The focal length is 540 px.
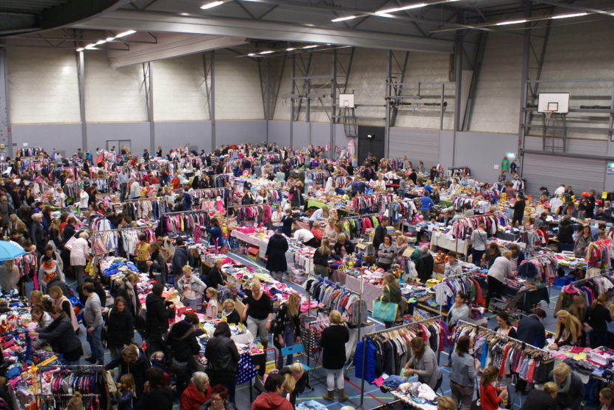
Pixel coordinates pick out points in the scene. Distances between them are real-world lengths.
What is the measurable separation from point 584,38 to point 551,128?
3.54m

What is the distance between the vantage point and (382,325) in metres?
10.4

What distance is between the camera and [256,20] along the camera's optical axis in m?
17.0

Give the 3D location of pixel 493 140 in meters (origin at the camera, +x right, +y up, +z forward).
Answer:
(8.14, 2.82, 24.03)

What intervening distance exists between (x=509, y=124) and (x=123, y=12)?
16638mm

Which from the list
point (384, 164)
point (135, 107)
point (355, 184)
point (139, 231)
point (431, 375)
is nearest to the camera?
point (431, 375)

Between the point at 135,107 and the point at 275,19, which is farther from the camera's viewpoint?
the point at 135,107

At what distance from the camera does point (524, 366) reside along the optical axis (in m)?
7.46

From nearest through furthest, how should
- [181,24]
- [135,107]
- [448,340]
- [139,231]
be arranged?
[448,340]
[139,231]
[181,24]
[135,107]

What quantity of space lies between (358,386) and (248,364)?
182 centimetres

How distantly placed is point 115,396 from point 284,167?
1913 centimetres

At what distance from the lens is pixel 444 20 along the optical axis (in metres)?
23.1

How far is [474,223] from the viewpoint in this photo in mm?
13700

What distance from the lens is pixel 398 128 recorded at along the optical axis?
2839 centimetres

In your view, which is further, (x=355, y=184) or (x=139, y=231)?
(x=355, y=184)

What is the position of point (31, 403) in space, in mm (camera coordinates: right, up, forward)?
(-3113, -2252, 6048)

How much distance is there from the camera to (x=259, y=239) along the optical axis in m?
13.5

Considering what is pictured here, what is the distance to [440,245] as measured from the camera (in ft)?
47.4

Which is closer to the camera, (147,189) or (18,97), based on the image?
(147,189)

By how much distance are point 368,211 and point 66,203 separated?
394 inches

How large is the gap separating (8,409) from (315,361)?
464 centimetres

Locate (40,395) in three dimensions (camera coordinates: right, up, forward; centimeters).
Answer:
(-289, -207, 580)

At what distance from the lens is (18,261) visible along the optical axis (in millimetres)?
10134
